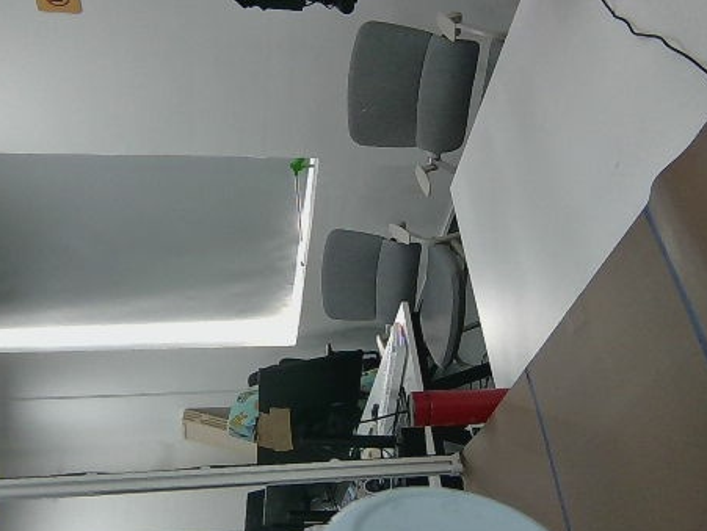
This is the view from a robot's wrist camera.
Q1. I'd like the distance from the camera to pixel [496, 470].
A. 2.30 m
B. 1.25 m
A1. B.

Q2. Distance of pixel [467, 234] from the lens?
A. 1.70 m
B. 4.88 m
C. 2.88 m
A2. A.

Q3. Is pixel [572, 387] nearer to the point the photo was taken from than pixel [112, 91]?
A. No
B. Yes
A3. B.

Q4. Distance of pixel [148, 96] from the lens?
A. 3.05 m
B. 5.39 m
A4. A.

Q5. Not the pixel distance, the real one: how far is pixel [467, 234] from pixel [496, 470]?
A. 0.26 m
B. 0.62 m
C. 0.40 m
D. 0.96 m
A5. B.

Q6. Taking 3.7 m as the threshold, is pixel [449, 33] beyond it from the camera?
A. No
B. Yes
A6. A.

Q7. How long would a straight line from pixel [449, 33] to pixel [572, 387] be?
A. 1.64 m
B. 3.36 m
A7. A.

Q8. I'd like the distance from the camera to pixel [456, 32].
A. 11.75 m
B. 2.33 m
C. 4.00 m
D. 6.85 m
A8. B.

